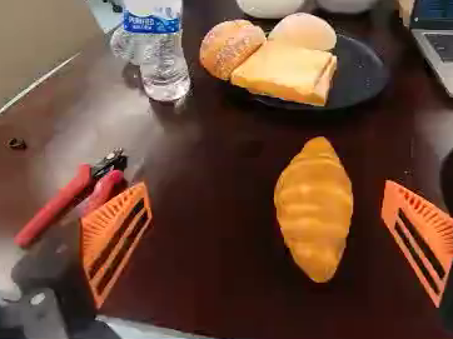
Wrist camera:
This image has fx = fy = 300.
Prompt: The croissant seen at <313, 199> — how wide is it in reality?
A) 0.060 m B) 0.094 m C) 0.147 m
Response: A

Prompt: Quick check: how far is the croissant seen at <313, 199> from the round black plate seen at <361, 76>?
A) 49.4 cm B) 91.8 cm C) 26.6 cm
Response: C

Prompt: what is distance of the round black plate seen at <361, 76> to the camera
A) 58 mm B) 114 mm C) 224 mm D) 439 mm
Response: D

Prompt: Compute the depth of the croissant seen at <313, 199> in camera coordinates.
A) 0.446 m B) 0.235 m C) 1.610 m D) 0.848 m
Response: B

